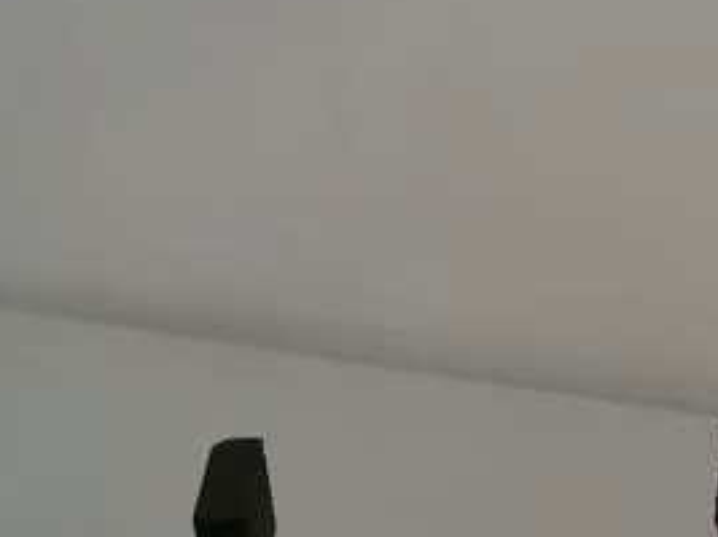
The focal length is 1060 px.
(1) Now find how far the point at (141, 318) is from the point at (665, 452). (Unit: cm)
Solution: approx. 23.1 cm
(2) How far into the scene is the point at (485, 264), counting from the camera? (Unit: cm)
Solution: approx. 41.4 cm
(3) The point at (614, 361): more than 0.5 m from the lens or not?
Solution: no
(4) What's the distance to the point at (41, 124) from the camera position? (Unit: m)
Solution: approx. 0.436 m
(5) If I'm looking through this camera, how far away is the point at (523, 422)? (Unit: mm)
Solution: approx. 370 mm
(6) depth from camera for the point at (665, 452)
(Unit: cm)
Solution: approx. 35.5 cm
